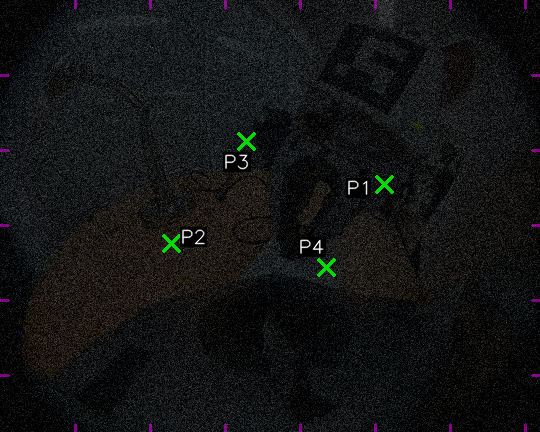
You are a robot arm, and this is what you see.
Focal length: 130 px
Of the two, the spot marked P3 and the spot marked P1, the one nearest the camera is the spot marked P1.
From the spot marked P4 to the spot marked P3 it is 115 cm.
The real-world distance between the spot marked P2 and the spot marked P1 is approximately 29 cm.
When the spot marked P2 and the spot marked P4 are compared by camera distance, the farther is the spot marked P2.
